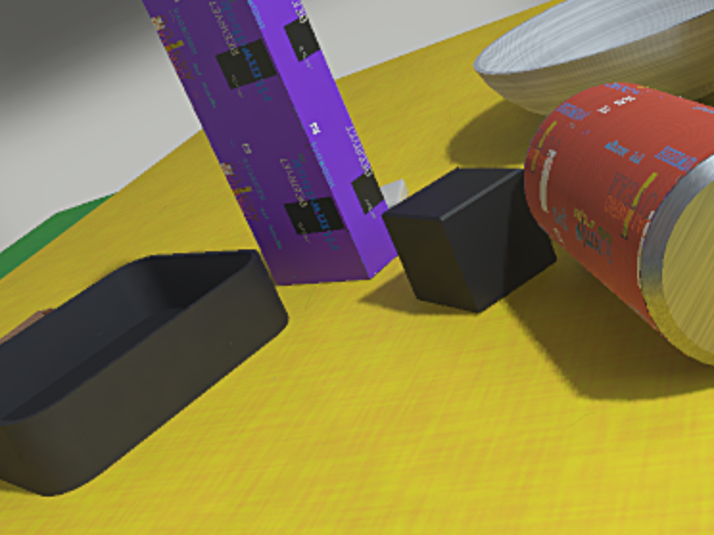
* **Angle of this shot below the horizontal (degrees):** 19 deg
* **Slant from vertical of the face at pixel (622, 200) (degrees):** 43 deg
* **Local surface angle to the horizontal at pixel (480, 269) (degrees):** 90 deg
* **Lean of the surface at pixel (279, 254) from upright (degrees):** 0 deg
